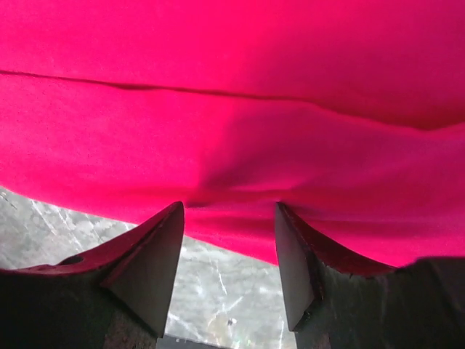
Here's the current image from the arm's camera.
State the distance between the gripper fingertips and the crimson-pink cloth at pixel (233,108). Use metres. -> 0.055m
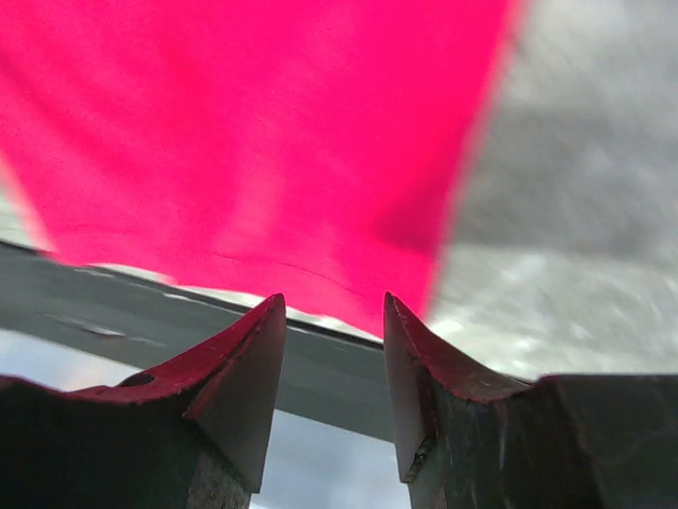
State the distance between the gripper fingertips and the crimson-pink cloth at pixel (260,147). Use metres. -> 0.064m
